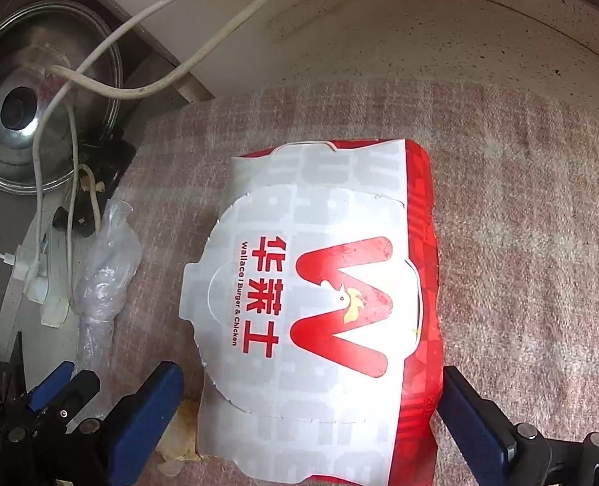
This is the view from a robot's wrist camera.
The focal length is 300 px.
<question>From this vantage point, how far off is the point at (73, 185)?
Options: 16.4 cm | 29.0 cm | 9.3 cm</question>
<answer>29.0 cm</answer>
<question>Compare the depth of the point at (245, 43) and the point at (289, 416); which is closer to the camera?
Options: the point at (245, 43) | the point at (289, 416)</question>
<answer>the point at (289, 416)</answer>
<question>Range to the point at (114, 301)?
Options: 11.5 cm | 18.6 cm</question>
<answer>18.6 cm</answer>
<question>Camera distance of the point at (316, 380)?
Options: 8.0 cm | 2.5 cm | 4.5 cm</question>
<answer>8.0 cm</answer>
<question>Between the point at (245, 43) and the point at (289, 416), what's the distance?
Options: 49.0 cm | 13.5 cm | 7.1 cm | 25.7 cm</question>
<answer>25.7 cm</answer>
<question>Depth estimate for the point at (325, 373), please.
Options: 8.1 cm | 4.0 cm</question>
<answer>8.1 cm</answer>
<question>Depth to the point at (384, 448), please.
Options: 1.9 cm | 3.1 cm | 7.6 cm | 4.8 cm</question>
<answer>7.6 cm</answer>
